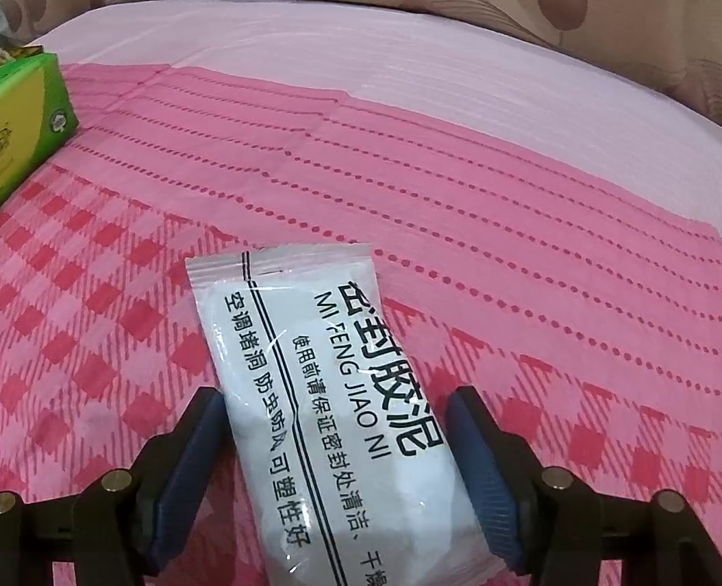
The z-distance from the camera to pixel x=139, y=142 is 204mm.
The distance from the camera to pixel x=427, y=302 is 146mm.
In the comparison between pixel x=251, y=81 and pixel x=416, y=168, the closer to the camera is pixel x=416, y=168.
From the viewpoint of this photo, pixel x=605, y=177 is 202mm away.
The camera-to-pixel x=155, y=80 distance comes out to 256mm.
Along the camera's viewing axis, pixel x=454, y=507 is 91mm out.
